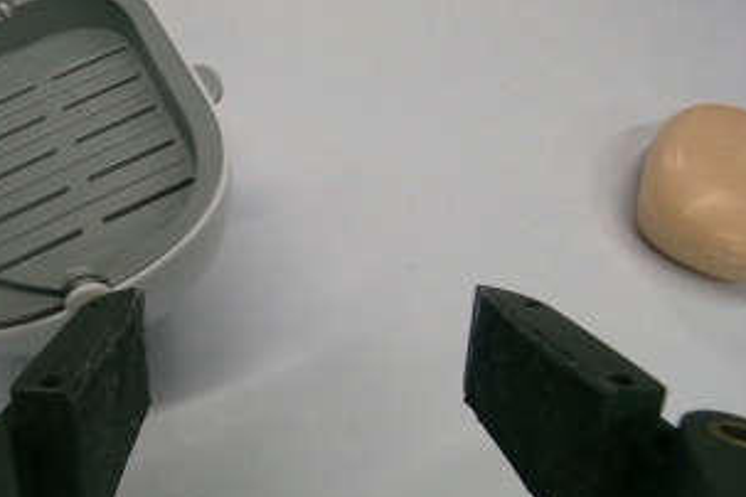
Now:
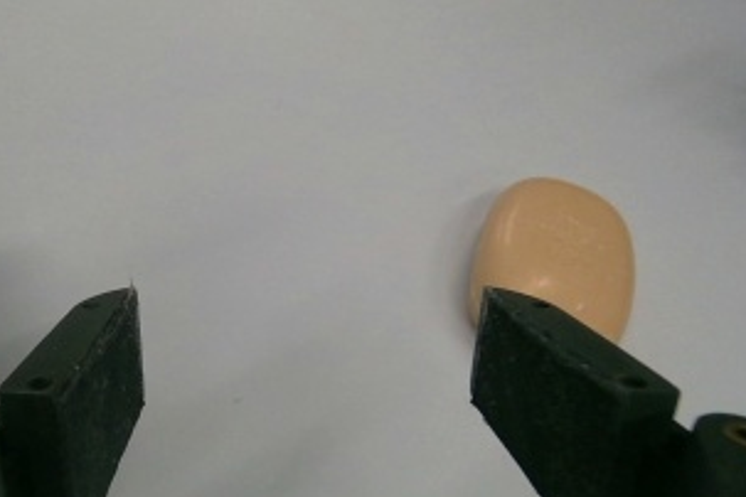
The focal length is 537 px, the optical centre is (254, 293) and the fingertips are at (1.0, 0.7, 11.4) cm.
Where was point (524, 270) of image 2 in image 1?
[700, 189]
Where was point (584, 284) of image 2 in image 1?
out of view
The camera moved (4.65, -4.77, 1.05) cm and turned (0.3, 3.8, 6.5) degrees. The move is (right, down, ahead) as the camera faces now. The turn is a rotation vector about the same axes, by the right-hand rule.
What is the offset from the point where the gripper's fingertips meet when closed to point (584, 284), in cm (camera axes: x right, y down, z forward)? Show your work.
Match in image 1: out of view, so can't triangulate
Depth ≈ 18.7 cm
Right of the camera = (x - centre x) * depth / focal length = (584 - 254) * 18.7 / 537 = 11.5 cm
Down from the camera = (y - centre y) * depth / focal length = (284 - 293) * 18.7 / 537 = -0.3 cm
From the fingertips = (right, down, depth) - fingertips = (11.5, -0.3, 18.7) - (1.0, 0.7, 11.4) = (10.5, -1.0, 7.3) cm
Between the fingers? no
